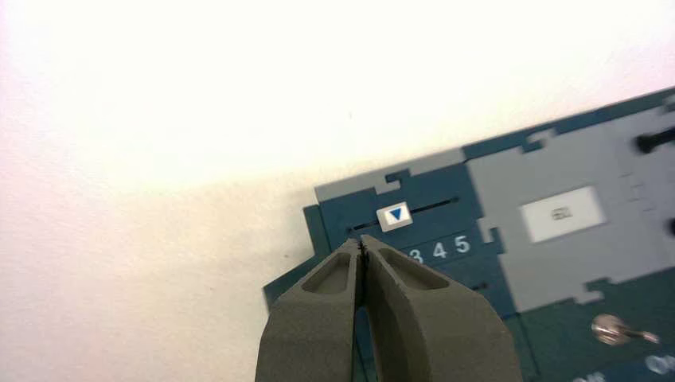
1. Point to the top slider, then give the depth in inches. If it isn't there, say "not visible".
(395, 216), 8.5 in
